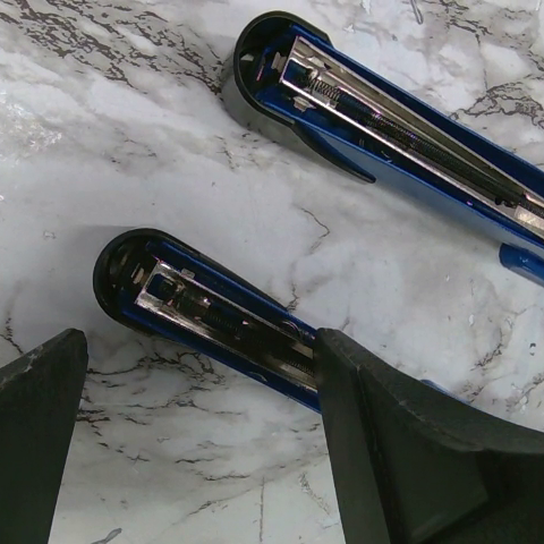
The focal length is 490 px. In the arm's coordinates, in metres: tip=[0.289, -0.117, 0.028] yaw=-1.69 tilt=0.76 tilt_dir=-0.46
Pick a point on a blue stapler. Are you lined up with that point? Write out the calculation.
Blue stapler: at (303, 95)
Going straight down, the gripper lands at: (201, 339)
Error right in the picture ≈ 0.025 m
Error up in the picture ≈ 0.069 m
Picture right, in the arm's axes = (cos(yaw), sin(yaw)) = (cos(-1.69), sin(-1.69)) = (-0.119, -0.993)
Picture up, in the arm's axes = (-sin(yaw), cos(yaw)) = (0.993, -0.119)
Move = error right × picture right + error up × picture up = 0.025 × (-0.119, -0.993) + 0.069 × (0.993, -0.119) = (0.066, -0.033) m
Target = tip + move = (0.289, -0.117) + (0.066, -0.033) = (0.355, -0.150) m
Distance to move = √(0.066² + (-0.033)²) = 0.074 m
Lined up (within 0.02 m)? 0.074 ≥ 0.02, so no
